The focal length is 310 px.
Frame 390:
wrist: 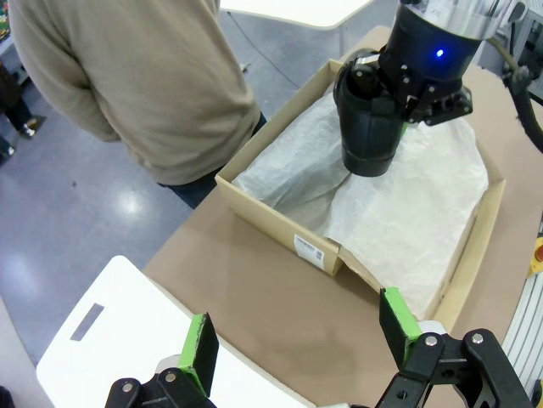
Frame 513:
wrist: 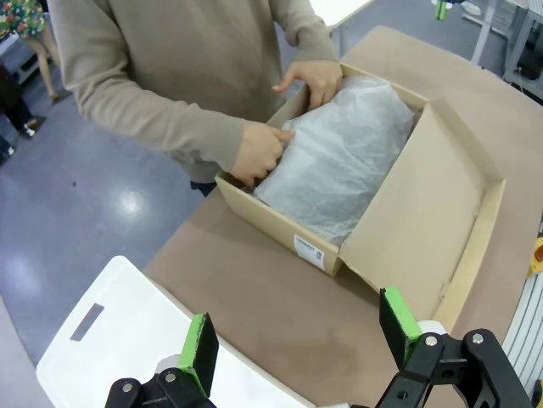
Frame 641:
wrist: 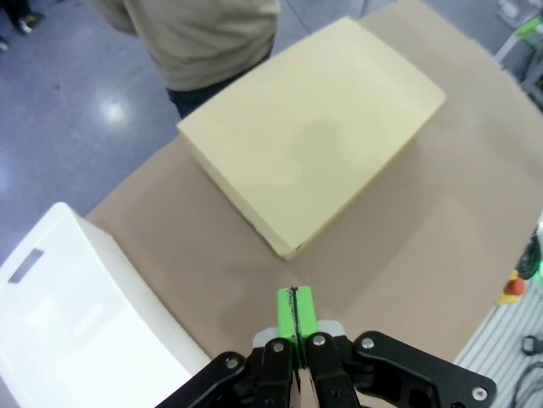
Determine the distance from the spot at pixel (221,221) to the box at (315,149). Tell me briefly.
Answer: Close to 18.7 cm.
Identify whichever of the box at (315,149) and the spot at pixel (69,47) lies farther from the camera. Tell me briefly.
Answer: The spot at pixel (69,47), I'd say.
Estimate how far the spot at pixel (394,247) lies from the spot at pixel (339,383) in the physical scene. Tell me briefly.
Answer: Approximately 42.1 cm.
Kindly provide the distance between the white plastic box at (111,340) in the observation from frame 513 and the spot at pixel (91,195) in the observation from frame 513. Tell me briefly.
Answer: Roughly 175.1 cm in a straight line.
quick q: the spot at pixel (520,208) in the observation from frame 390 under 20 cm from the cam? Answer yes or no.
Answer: no
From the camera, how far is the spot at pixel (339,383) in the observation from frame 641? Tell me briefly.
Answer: Its depth is about 7.9 cm.
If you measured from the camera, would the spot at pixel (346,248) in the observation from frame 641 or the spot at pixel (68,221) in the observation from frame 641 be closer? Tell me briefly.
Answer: The spot at pixel (68,221) in the observation from frame 641, by the look of it.
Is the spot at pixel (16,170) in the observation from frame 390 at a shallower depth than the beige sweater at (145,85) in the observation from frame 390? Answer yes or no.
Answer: no
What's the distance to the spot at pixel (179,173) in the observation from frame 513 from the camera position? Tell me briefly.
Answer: That's 181.6 cm.
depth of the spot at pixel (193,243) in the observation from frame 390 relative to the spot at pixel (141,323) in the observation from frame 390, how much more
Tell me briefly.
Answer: By about 7.2 cm.
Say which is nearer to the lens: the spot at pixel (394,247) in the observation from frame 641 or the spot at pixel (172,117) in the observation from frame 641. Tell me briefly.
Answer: The spot at pixel (394,247) in the observation from frame 641 is the nearer one.
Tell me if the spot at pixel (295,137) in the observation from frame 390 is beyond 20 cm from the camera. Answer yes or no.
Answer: yes
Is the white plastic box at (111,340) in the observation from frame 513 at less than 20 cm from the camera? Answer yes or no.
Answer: no
